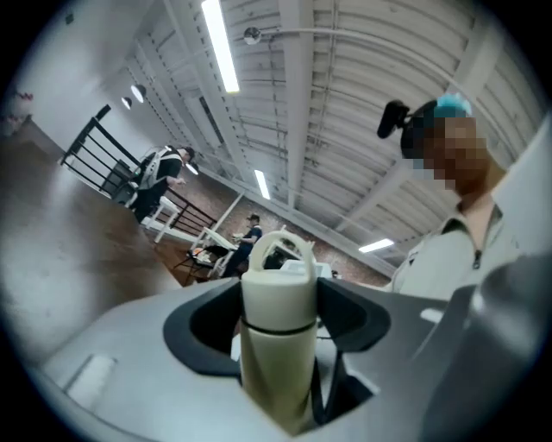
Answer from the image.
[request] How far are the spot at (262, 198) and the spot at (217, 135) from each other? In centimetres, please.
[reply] 236.1 centimetres
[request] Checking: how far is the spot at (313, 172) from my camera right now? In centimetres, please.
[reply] 245.5 centimetres
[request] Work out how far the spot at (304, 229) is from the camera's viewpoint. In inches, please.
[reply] 155.6 inches
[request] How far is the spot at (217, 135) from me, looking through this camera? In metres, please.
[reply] 2.613 metres
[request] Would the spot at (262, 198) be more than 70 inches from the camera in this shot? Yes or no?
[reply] yes
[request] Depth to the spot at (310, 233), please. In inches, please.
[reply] 154.1 inches
